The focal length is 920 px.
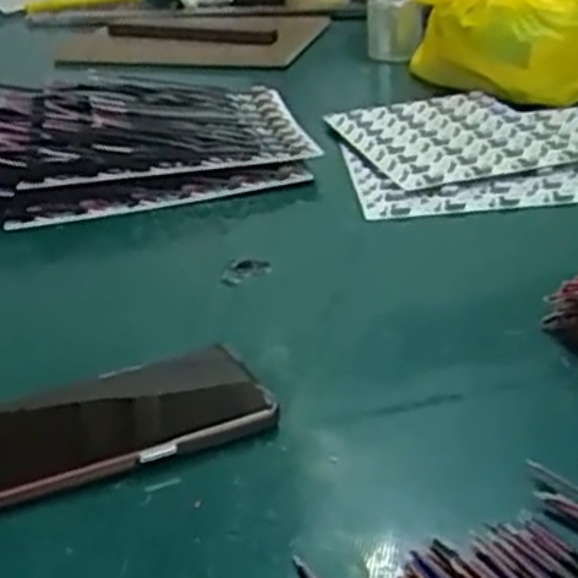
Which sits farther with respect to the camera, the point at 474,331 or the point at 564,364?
the point at 474,331

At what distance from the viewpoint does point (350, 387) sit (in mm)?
734

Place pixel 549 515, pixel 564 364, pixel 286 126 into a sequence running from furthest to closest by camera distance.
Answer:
pixel 286 126
pixel 564 364
pixel 549 515

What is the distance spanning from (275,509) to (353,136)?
47.3 cm

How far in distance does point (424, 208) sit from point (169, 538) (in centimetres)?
36.6

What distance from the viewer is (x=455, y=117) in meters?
0.810

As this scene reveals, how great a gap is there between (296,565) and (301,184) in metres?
0.411

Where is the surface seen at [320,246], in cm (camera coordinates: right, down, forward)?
(2.3, -3.2, 68.6)

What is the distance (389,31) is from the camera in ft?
3.419

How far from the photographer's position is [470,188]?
26.93 inches

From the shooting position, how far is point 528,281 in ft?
2.129

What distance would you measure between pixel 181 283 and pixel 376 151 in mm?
194

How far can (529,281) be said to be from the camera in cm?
64.9

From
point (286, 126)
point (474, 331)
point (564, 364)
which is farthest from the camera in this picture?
point (286, 126)

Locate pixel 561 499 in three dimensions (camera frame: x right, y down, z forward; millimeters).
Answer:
(114, 88, 384)

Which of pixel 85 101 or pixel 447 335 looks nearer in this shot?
pixel 447 335

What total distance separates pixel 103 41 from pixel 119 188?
1.982 feet

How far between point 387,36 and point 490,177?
421mm

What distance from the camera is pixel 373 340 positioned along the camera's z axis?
0.711 meters

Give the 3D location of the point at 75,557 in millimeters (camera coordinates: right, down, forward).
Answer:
(-87, 109, 373)

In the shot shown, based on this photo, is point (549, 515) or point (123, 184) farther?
point (123, 184)

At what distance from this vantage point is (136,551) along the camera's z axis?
0.372 m

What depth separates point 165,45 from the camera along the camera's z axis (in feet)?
3.825
